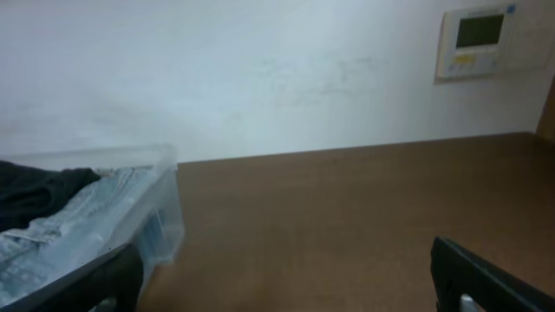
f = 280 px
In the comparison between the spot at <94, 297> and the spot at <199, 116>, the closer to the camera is the spot at <94, 297>.
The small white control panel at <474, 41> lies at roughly 53.7 cm from the camera.
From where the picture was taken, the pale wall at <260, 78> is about 58.1 cm away.
